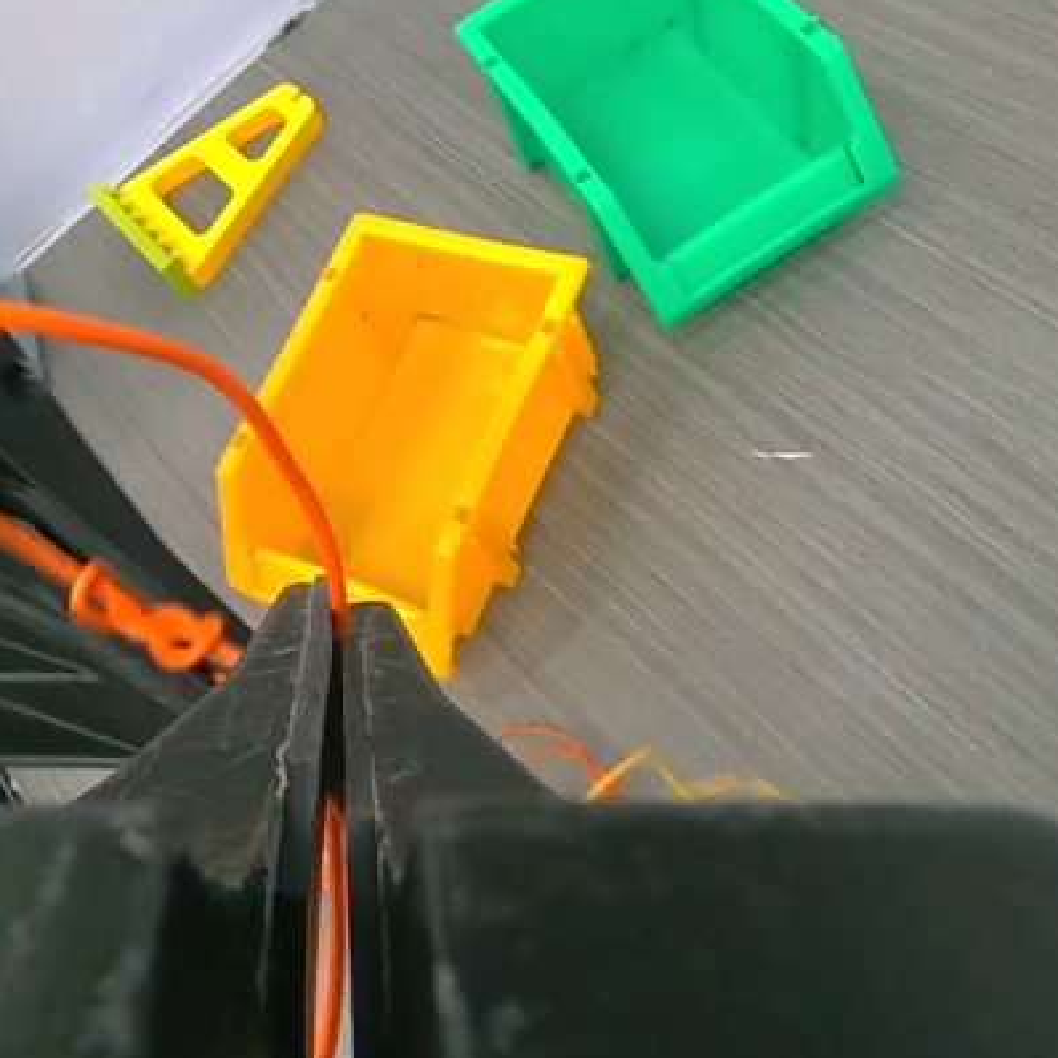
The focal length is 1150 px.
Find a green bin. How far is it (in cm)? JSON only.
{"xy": [679, 89], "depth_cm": 59.2}
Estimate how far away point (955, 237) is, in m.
0.51
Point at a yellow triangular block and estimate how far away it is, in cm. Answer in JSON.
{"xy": [184, 248], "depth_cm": 66.2}
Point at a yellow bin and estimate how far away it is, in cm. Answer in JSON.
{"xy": [426, 389], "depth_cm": 57.5}
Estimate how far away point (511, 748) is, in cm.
48.9
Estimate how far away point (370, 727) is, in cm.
9.6
